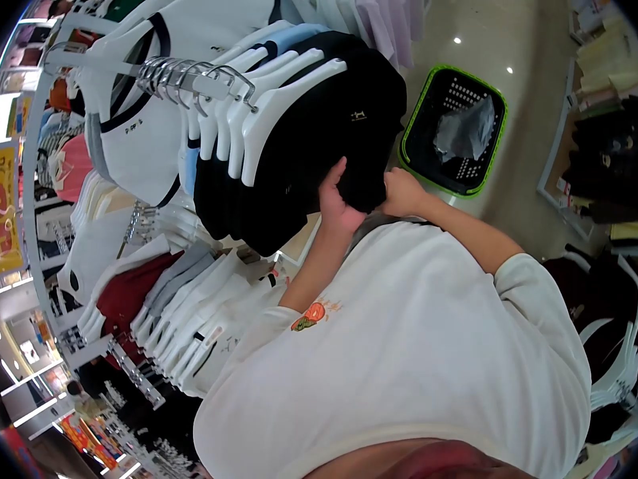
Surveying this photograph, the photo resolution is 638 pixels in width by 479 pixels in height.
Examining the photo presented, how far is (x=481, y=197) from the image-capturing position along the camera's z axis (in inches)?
47.00

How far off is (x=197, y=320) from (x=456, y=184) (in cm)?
96.2

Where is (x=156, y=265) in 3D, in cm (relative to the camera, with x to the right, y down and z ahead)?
(-40.2, 6.4, 50.8)

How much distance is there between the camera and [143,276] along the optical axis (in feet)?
1.569

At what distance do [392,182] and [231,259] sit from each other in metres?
0.443

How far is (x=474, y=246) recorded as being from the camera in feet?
1.093

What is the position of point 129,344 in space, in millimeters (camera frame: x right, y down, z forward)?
(-528, 292, 480)

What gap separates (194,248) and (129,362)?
1.161ft

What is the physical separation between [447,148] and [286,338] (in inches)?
46.31

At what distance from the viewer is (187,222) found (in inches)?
25.45

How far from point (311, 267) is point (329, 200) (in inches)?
4.62

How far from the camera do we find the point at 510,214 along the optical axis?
114.8cm

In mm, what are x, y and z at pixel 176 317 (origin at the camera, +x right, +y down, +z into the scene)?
(-348, 191, 503)

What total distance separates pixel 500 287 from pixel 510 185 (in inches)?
44.64

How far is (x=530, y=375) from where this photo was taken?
127 mm

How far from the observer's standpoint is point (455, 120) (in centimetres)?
98.9

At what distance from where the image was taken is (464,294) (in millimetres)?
236

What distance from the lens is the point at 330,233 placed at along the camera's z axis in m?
0.409
